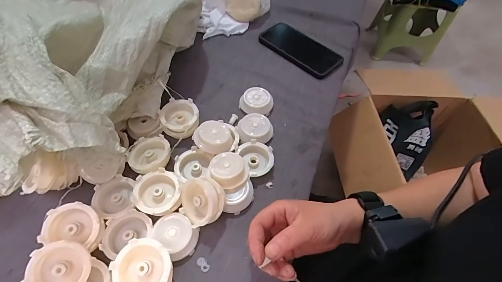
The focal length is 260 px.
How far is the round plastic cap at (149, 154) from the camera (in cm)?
33.9
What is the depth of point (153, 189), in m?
0.302
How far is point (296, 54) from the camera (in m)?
0.497
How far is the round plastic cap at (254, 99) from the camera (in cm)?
41.8
